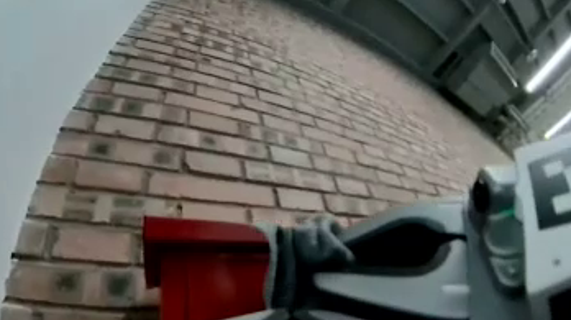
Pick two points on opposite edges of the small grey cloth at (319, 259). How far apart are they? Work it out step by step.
Real size ≈ 5.3 cm
Edges: (270, 267), (352, 254)
Apparent size = √((352 − 270)² + (267 − 254)²) = 83 px
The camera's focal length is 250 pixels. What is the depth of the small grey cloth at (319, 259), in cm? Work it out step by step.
Distance from the camera = focal length × real size / apparent size = 250 × 5.3 / 83 = 16.0 cm
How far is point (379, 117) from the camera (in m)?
1.032
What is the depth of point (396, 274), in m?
0.124
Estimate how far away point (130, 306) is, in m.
0.280
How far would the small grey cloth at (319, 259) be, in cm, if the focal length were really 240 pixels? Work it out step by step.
Distance from the camera = focal length × real size / apparent size = 240 × 5.3 / 83 = 15.3 cm
